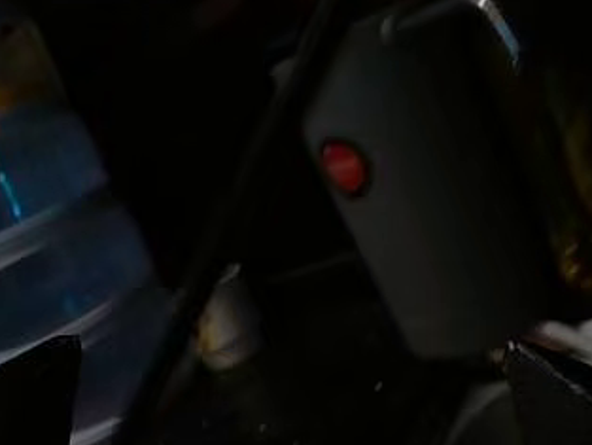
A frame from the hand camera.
Q1. checking depth order, the spot at pixel (424, 4) or the spot at pixel (231, 409) nearer the camera? Tell me briefly.
A1. The spot at pixel (424, 4) is the nearer one.

Q2. checking depth order, the spot at pixel (524, 377) or the spot at pixel (536, 154) nearer the camera? Tell me briefly.
A2. The spot at pixel (524, 377) is the nearer one.

Q3. Tell me the distance between the camera and the spot at pixel (430, 23). Tell me briefly.
A3. Its depth is about 46cm.

Q4. Give me the range from the camera to the spot at pixel (583, 131). Tell me briefly.
A4. Looks like 53cm.

Q5. What is the direct line distance between the spot at pixel (536, 154) and the spot at pixel (424, 4)? Tell me briefly.
A5. That's roughly 14cm.

Q6. So how far is the spot at pixel (483, 216) from the spot at pixel (430, 23)? Tell me briefly.
A6. Close to 14cm.

